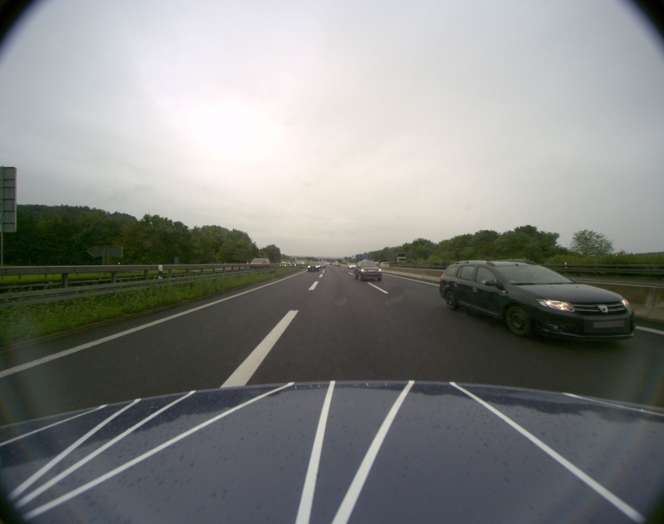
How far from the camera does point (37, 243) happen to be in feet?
247

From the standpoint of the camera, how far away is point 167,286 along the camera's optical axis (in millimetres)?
8981

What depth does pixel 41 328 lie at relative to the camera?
5.25 metres

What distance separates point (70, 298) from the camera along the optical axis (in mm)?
6146

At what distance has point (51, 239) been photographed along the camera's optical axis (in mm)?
76573

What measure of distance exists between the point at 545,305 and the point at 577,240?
83.0 m

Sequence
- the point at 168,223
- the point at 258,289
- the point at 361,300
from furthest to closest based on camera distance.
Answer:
the point at 168,223 → the point at 258,289 → the point at 361,300

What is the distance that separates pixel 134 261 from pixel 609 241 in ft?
335

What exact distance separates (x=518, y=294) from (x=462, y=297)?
1483 mm

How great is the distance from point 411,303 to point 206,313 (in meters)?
7.70

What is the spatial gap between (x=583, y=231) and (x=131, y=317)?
89.2 metres

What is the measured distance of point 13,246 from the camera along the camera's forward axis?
72.5m

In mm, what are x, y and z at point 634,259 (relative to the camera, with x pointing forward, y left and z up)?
(18309, -23686, 366)

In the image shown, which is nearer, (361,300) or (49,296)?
(49,296)

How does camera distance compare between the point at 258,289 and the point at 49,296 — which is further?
the point at 258,289

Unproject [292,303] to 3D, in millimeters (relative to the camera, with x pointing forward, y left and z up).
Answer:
(9703, 1711, -1636)

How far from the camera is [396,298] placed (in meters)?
10.4

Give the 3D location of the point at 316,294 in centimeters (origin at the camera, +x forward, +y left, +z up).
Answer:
(1225, 90, -159)

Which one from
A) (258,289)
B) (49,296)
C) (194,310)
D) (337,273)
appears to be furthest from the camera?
(337,273)

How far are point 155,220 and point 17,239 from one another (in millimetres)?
76792

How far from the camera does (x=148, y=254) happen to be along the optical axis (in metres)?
38.5

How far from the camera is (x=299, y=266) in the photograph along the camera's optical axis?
1968 inches

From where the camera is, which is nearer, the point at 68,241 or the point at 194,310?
the point at 194,310
